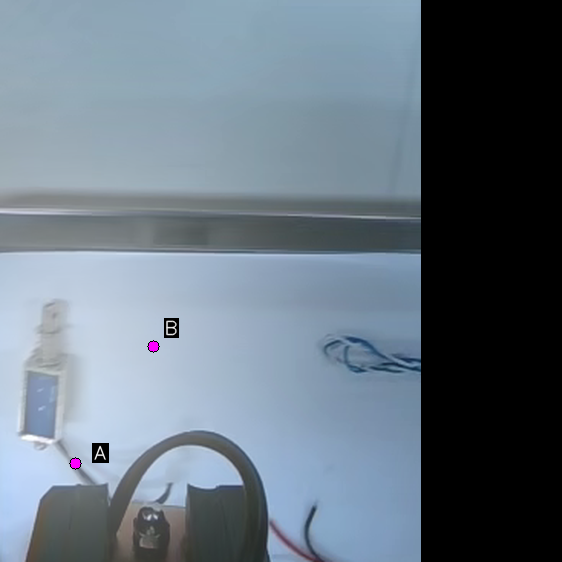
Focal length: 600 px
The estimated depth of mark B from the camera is 22.6 cm.
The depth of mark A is 24.4 cm.
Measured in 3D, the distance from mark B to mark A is 6.1 cm.
